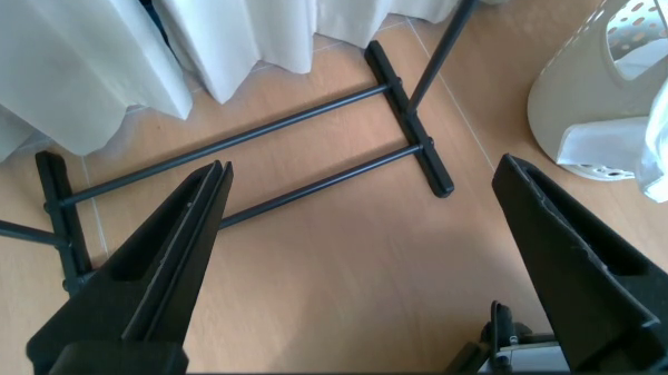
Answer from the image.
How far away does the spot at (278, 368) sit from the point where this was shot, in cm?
Somewhere near 68.2 cm.
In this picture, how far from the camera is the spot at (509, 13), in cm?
About 95.2 cm from the camera.
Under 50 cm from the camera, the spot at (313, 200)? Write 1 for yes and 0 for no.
0
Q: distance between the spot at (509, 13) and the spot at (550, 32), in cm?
approx 11.8 cm
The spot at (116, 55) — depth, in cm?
The spot at (116, 55) sits about 59.8 cm away.
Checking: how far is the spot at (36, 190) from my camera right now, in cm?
About 74.1 cm.
